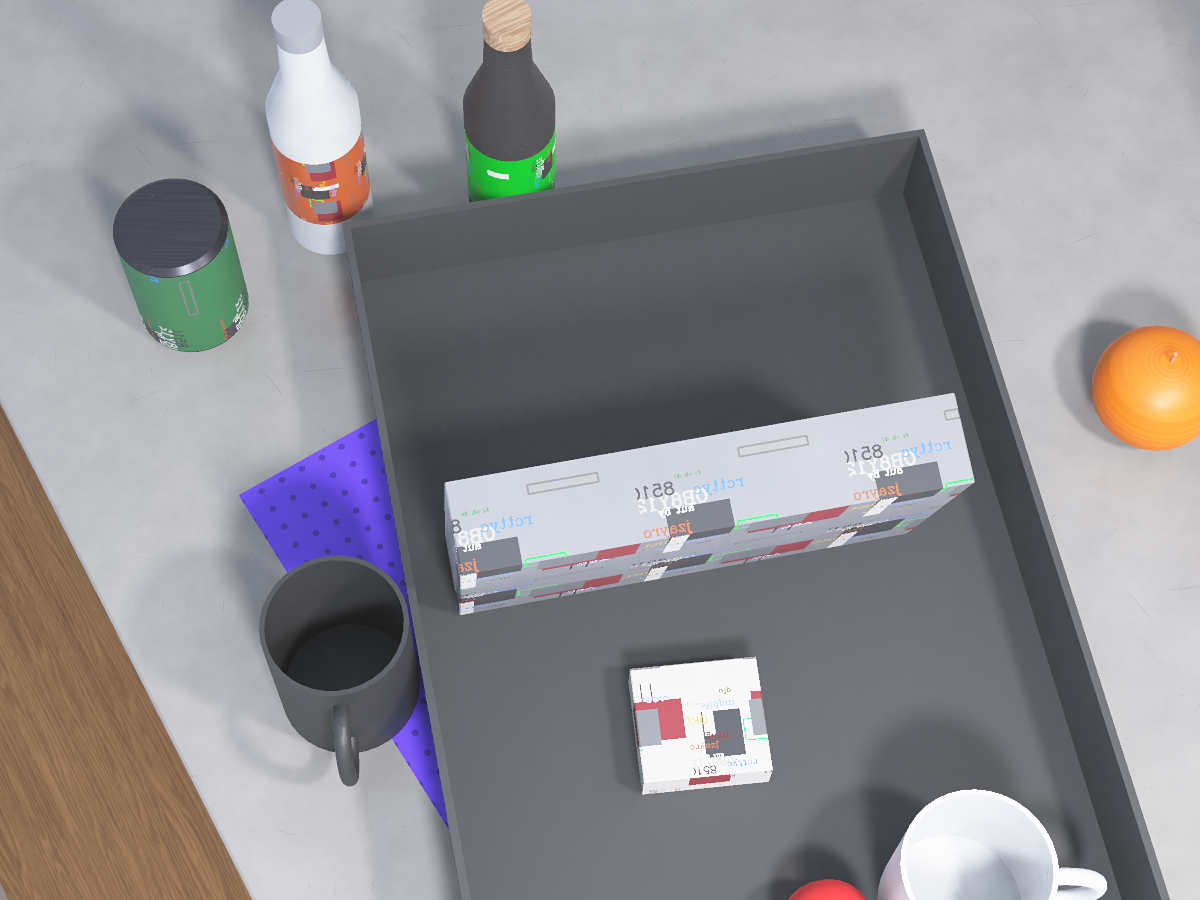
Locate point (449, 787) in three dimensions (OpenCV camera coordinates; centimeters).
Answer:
(-8.8, 19.8, 123.6)

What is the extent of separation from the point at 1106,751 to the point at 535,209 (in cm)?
51.2

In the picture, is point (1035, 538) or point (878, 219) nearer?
point (1035, 538)

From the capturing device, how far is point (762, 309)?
1459 millimetres

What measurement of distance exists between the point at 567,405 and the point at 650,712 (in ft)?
0.76

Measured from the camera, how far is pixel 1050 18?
5.162 ft

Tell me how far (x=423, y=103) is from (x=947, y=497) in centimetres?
51.5

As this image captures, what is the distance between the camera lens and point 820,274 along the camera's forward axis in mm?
1472

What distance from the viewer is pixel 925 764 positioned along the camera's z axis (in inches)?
52.08

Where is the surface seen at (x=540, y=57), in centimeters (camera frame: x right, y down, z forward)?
(-4.4, -28.8, 154.8)

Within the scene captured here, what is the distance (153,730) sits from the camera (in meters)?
2.11

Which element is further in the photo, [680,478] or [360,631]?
[360,631]

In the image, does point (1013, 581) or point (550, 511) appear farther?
point (1013, 581)

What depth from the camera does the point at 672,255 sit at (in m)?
1.48

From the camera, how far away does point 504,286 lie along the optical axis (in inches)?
57.56

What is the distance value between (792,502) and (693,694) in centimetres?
17.1

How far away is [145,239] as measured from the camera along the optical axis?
4.423 feet
